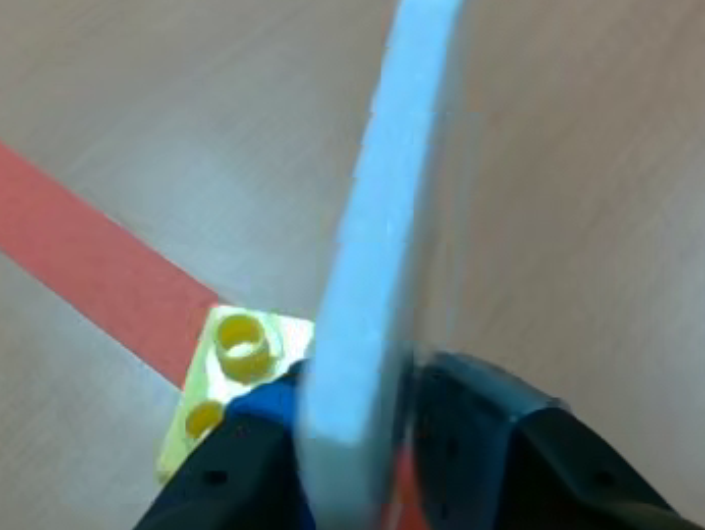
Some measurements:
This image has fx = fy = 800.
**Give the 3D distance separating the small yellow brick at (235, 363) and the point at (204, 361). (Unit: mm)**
6 mm

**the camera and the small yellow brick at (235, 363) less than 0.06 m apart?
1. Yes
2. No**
2

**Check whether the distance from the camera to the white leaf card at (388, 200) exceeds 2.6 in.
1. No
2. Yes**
2

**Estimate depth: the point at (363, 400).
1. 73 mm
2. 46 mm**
1

